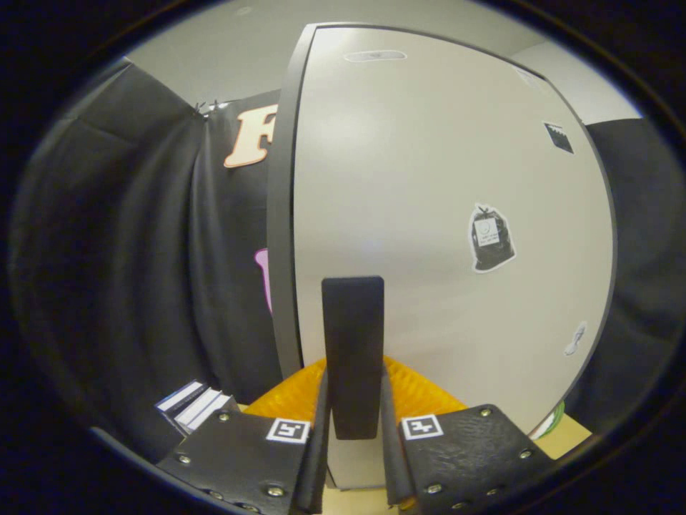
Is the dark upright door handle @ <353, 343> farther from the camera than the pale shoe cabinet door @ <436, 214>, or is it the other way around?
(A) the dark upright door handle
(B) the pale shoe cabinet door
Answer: (B)
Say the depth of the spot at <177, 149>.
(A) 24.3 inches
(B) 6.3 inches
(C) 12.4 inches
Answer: (A)
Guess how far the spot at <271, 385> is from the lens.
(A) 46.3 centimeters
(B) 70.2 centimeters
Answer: (B)
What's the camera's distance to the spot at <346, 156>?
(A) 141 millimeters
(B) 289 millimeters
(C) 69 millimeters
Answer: (A)
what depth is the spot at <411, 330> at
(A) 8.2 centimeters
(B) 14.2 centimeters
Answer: (B)
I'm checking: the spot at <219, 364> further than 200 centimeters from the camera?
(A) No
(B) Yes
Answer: (A)
